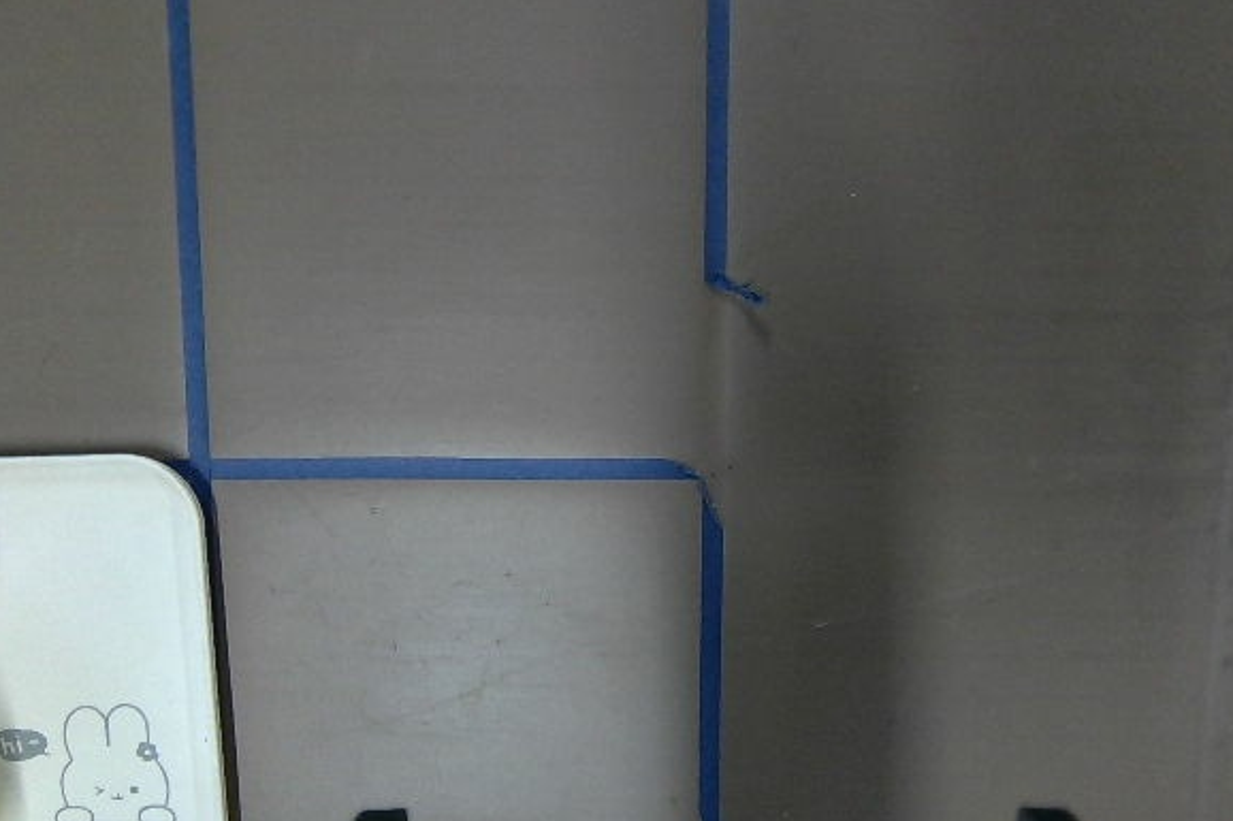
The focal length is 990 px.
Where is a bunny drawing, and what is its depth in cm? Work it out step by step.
Position in the image: (116, 787)
Opposite edges: (67, 766), (161, 766)
Span in pixels = 161 - 67 = 94 px
Physical span ≈ 4.6 cm
Depth = focal length · physical span / span in pixels = 990 · 4.6 / 94 = 48.4 cm
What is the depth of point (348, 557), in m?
0.467
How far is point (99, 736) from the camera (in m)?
0.478
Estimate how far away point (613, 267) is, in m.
0.449
